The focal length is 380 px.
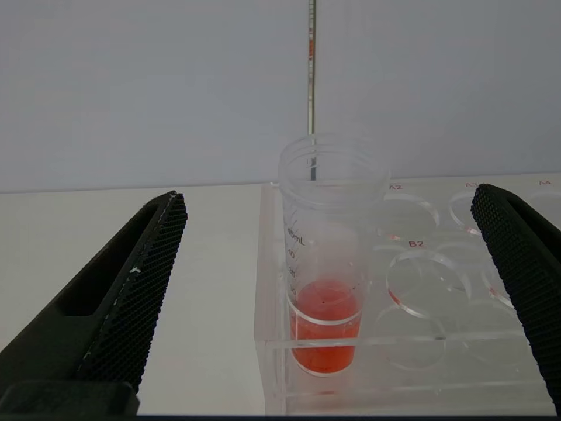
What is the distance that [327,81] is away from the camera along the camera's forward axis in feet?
0.81

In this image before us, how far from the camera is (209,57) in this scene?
23.7cm

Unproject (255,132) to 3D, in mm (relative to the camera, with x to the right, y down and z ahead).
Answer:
(-17, -55, 271)

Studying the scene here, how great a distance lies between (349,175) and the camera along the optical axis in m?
0.29

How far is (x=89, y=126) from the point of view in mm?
268

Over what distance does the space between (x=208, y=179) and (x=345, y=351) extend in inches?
7.40

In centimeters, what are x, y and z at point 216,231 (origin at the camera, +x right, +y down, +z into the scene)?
(-4.3, 1.4, 26.2)

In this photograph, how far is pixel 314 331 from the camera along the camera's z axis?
0.14 metres

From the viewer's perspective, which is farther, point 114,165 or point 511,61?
point 114,165

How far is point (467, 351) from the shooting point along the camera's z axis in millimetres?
176

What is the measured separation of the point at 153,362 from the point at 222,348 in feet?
0.11

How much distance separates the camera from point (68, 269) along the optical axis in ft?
0.79

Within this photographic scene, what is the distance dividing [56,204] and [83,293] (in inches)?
9.36

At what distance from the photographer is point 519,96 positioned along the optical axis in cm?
25.5

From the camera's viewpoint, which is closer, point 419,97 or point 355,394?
point 355,394

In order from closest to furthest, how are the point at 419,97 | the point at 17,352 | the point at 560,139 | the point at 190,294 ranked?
1. the point at 17,352
2. the point at 190,294
3. the point at 419,97
4. the point at 560,139

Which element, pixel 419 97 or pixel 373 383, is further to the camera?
pixel 419 97

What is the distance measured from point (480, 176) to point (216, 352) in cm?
24.1

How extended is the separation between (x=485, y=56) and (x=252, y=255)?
0.641 feet

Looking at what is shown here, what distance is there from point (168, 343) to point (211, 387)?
0.115 ft

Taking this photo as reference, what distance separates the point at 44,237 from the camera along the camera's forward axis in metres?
0.26

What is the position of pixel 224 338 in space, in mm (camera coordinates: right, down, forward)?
(-29, 67, 200)

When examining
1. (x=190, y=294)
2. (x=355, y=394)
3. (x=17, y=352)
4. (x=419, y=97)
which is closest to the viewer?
(x=17, y=352)
